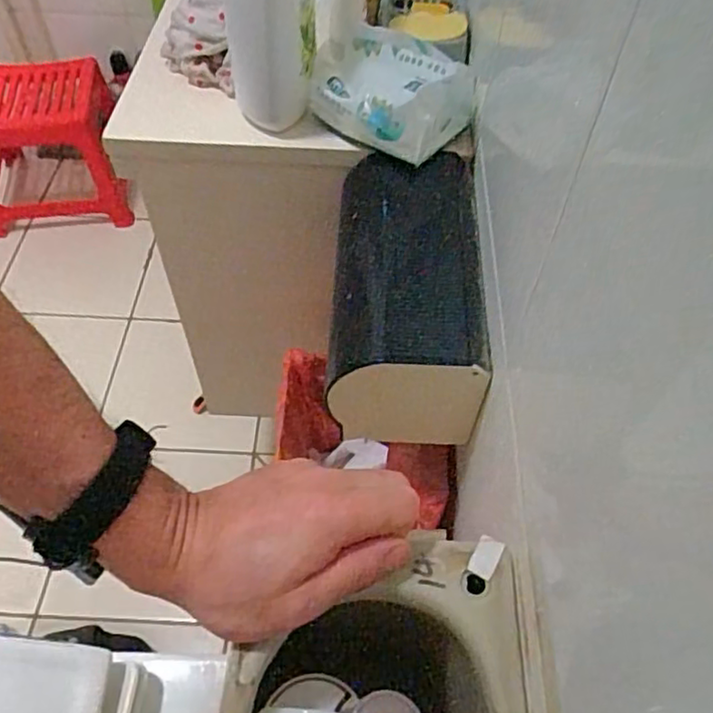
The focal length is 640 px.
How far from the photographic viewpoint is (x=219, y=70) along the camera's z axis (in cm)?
62.5

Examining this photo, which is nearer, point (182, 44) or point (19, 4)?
point (182, 44)

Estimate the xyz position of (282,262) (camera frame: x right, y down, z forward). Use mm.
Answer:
(-81, -102, 699)

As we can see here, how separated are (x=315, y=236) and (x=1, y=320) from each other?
41.7 centimetres

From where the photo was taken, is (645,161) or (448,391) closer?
(448,391)

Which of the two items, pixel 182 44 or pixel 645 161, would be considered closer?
pixel 645 161

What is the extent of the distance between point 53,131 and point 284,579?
146.8 cm

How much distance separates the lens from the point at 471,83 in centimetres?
54.8

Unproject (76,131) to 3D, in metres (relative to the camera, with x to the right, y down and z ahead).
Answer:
(-0.650, -0.523, 1.489)

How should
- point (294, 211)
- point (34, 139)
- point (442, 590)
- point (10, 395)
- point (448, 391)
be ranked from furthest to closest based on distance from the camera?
point (34, 139), point (294, 211), point (448, 391), point (442, 590), point (10, 395)

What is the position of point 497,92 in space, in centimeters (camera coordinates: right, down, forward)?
(12.2, -22.8, 55.4)

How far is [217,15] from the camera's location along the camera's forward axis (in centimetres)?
62.6

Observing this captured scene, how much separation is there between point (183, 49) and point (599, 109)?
40.2 cm

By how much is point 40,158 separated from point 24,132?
0.259m

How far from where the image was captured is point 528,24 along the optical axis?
60.6cm

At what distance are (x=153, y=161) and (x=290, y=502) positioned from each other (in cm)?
40.6

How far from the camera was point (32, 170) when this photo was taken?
1740mm

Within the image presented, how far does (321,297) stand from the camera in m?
0.741

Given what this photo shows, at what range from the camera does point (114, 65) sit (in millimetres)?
1639

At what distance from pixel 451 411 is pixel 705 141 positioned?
0.341m

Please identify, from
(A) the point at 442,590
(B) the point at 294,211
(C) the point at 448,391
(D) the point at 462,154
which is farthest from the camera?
(B) the point at 294,211

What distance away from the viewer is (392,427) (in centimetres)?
51.7

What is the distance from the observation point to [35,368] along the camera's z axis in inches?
11.29
